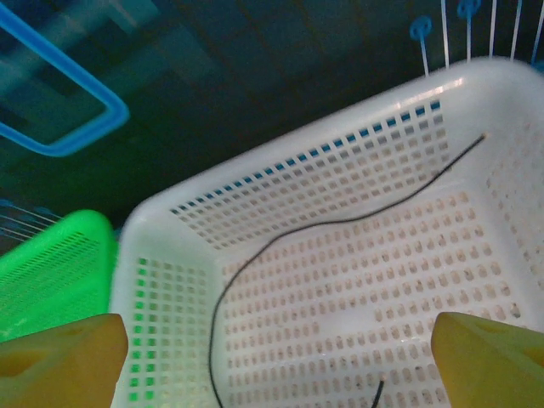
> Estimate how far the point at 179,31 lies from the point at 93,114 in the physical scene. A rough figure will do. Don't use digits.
thirteen centimetres
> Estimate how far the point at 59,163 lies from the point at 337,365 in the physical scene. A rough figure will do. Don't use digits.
thirty-six centimetres
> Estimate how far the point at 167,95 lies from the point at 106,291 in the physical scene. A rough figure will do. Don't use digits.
nineteen centimetres
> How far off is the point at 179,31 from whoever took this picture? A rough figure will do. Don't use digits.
twenty-six centimetres
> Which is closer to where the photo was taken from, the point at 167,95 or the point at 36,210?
the point at 167,95
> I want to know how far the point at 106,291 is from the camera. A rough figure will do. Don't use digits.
thirty-two centimetres
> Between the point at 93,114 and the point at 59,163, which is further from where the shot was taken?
the point at 59,163
